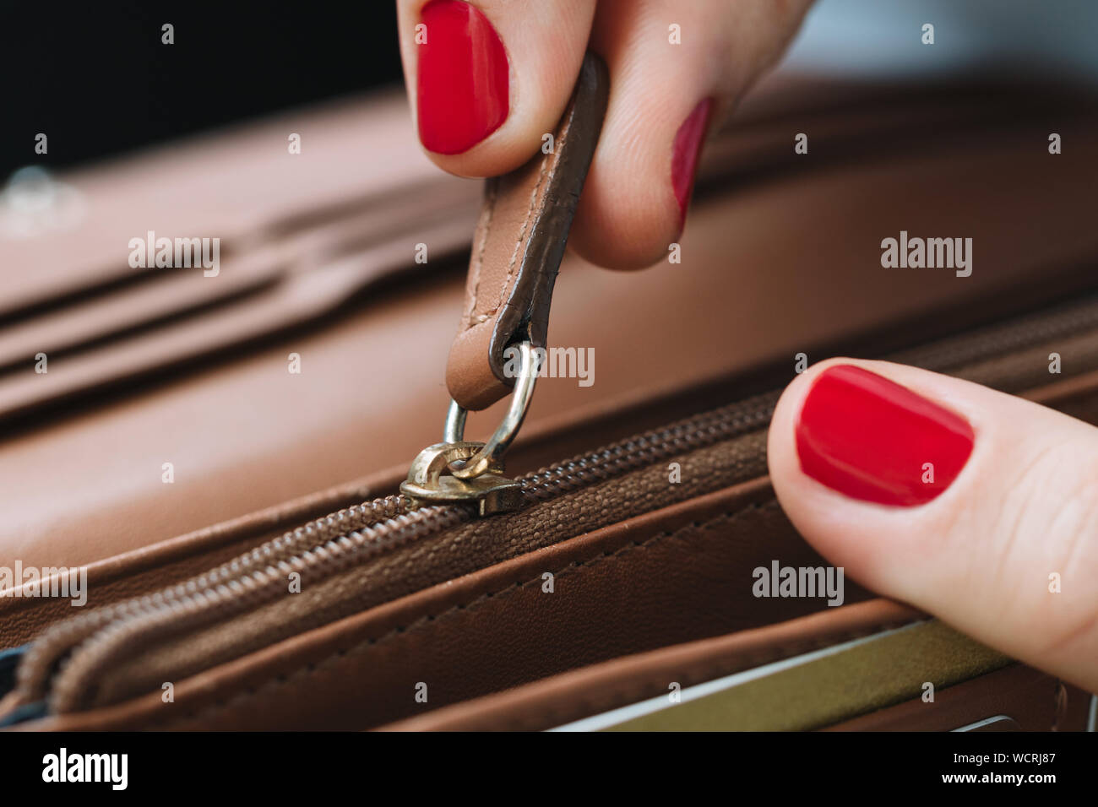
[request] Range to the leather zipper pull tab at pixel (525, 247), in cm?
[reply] About 13.2cm.
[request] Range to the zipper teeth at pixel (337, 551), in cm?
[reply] About 11.6cm.
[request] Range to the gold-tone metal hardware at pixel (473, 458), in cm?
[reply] About 12.7cm.
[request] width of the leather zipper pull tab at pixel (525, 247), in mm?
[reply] About 8mm.
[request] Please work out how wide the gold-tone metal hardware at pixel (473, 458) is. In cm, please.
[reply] About 0.9cm.
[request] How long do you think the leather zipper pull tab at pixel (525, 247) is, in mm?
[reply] About 35mm.
